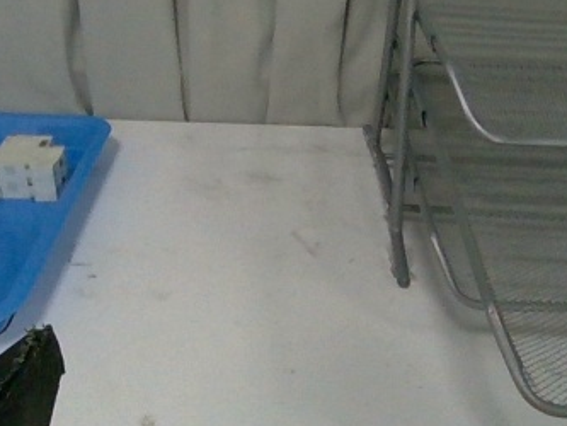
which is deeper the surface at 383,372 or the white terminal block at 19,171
Probably the white terminal block at 19,171.
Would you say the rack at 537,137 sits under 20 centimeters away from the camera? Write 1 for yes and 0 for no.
0
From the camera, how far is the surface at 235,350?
I'd say 47.5 centimeters.
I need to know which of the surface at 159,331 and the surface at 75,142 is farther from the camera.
The more distant is the surface at 75,142.
